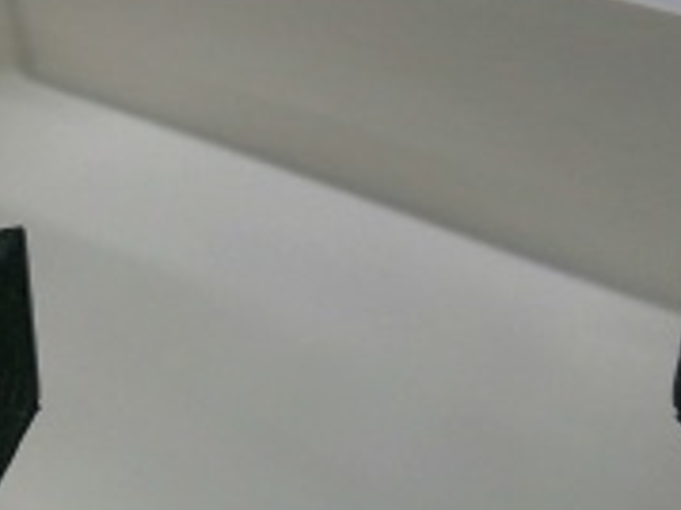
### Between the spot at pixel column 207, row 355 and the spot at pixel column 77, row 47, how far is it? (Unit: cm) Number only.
12.8

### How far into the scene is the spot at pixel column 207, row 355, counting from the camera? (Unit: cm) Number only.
21.4

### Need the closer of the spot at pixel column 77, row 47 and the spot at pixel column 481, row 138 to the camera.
spot at pixel column 481, row 138

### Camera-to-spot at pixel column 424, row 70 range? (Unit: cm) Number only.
22.4

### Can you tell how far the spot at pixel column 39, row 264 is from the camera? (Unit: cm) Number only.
23.4

